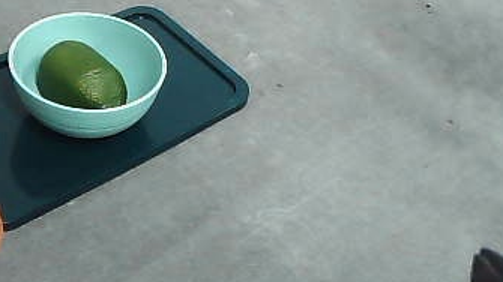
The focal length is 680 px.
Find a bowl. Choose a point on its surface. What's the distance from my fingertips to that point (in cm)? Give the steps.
Where the fingertips would meet: pixel (228, 272), depth ~ 12.3 cm
Bowl: pixel (126, 47), depth ~ 58.2 cm
Ahead = object depth - fingertip depth = 58.2 - 12.3 = 45.9 cm
Right of the fingertips ~ -8.3 cm
Down from the fingertips ~ -8.3 cm
Total distance = sqrt(ahead**2 + right**2 + down**2) = sqrt(45.9**2 + (-8.3)**2 + (-8.3)**2) = 47.4 cm
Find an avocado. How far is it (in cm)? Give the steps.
Location: (77, 77)
Edges: (41, 63), (126, 91)
Span in pixels = sqrt((126 - 41)**2 + (91 - 63)**2) = 89 px
Real span ~ 7.2 cm
Depth = focal length * real span / span in pixels = 680 * 7.2 / 89 = 55.0 cm
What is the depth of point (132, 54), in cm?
57.9
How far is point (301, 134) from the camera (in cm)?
60.2
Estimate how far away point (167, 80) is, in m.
0.621
